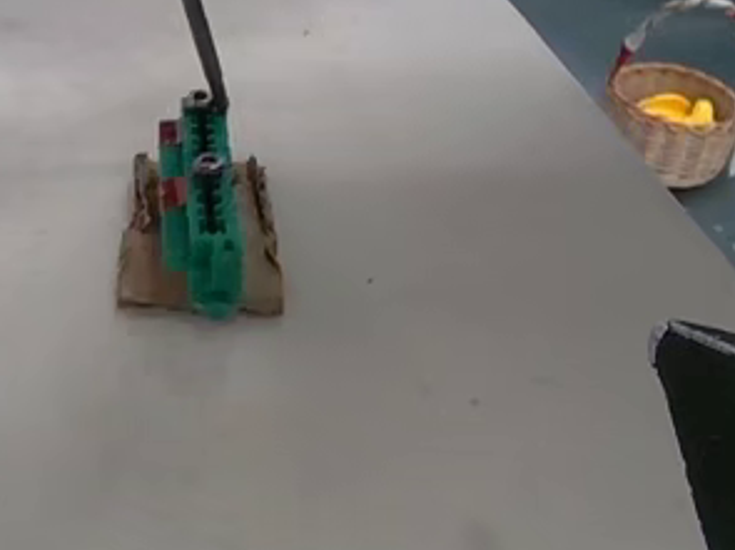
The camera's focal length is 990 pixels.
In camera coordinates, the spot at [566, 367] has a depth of 159 millimeters.
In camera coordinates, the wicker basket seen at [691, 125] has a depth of 1320 millimeters.
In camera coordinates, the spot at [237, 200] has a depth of 178 millimeters.
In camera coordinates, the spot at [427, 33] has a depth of 233 millimeters.
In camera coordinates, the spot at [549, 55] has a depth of 232 millimeters.
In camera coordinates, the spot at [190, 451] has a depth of 139 millimeters.
